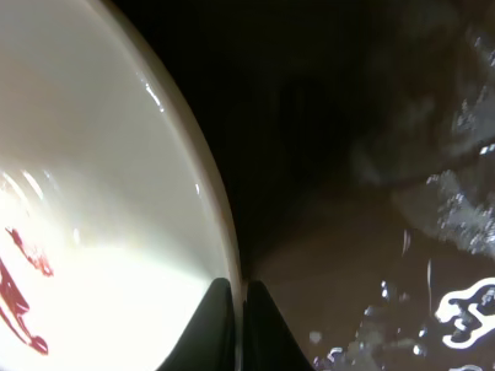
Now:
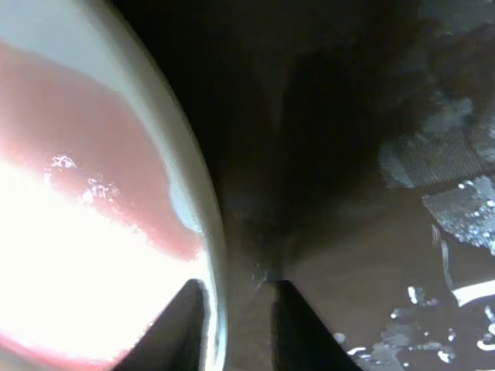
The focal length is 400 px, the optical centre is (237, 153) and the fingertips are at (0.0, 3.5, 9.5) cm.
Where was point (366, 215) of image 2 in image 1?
[338, 214]
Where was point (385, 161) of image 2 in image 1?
[356, 160]
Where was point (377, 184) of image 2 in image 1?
[348, 183]
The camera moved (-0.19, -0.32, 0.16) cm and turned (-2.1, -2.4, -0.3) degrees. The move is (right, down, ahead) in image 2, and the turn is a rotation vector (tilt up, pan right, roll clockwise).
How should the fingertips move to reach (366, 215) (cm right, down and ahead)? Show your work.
In image 1: (338, 214)
Lens distortion: small
Corrected for the turn = (338, 214) rotated by (2.1, 2.4, 0.3) degrees = (355, 200)
Parallax in y = 200 − 215 = -15 px
Pixels from centre = 200 − 153 = 47 px
Depth = (focal length × move down − pixels from centre × move ahead) ÷ parallax = (400 × (-0.32) − 47 × 0.16) ÷ (-15) = (-128 − 7.52) ÷ (-15) = -135.52 ÷ (-15) = 9.0 cm
Right of the camera = (x − centre x) × depth ÷ focal length = (366 − 237) × 9.0 ÷ 400 = 2.9 cm
Down from the camera = (y − centre y) × depth ÷ focal length = (215 − 153) × 9.0 ÷ 400 = 1.4 cm
Offset = (right, down, depth) − fingertips = (2.9, 1.4, 9.0) − (0.0, 3.5, 9.5) = (2.9, -2.1, -0.5) cm
Between the fingers? no
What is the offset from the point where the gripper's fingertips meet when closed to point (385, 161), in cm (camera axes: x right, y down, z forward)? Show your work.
In image 1: (356, 160)
Lens distortion: small
Corrected for the turn = (356, 160) rotated by (2.1, 2.4, 0.3) degrees = (374, 146)
Parallax in y = 146 − 161 = -15 px
Pixels from centre = 146 − 153 = -7 px
Depth = (focal length × move down − pixels from centre × move ahead) ÷ parallax = (400 × (-0.32) − (-7) × 0.16) ÷ (-15) = (-128 − (-1.12)) ÷ (-15) = -126.88 ÷ (-15) = 8.5 cm
Right of the camera = (x − centre x) × depth ÷ focal length = (385 − 237) × 8.5 ÷ 400 = 3.1 cm
Down from the camera = (y − centre y) × depth ÷ focal length = (161 − 153) × 8.5 ÷ 400 = 0.2 cm
Offset = (right, down, depth) − fingertips = (3.1, 0.2, 8.5) − (0.0, 3.5, 9.5) = (3.1, -3.3, -1.0) cm
Between the fingers? no
